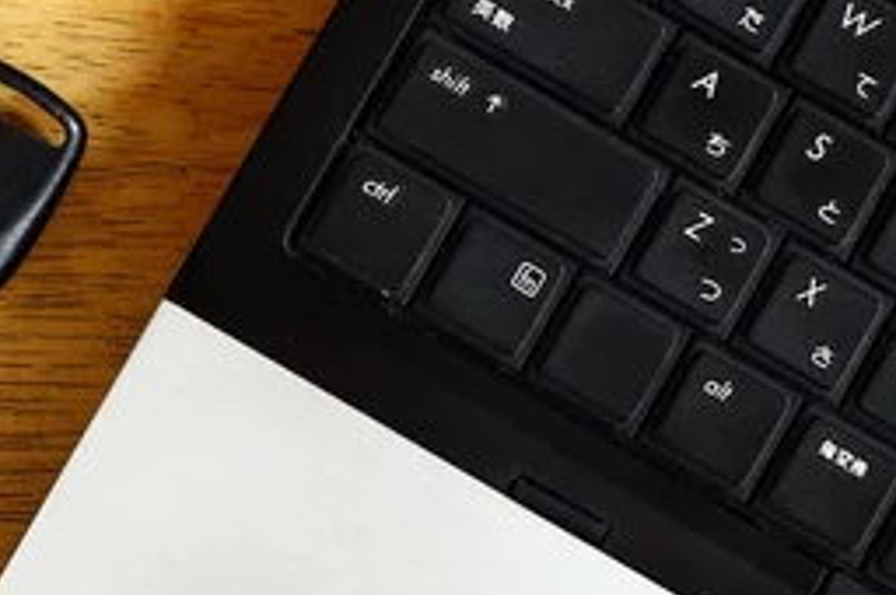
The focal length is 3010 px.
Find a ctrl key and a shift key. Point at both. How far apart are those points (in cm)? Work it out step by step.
Ctrl key: pixel (379, 222), depth: about 42.9 cm
Shift key: pixel (523, 148), depth: about 43.0 cm
Offset across the image: about 2.3 cm
Depth offset = 43.0 - 42.9 = 0.1 cm
Total distance = sqrt(offset across the image^2 + depth offset^2) = sqrt(2.3^2 + 0.1^2) = 2.3 cm
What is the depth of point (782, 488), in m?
0.434
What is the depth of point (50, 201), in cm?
45.3
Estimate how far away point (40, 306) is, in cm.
46.6
